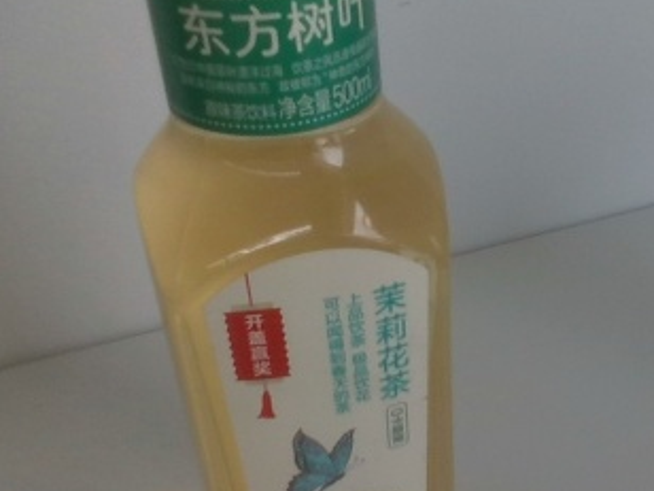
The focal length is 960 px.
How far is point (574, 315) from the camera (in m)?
0.373
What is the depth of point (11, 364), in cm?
35.7
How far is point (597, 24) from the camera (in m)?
0.365
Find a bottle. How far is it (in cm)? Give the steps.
Location: (291, 192)
Edges: (162, 311), (445, 243)
Size in pixels = sqrt((445 - 162)^2 + (311 - 243)^2) = 291 px
Actual size ≈ 5.7 cm
Depth = focal length * actual size / size in pixels = 960 * 5.7 / 291 = 18.8 cm
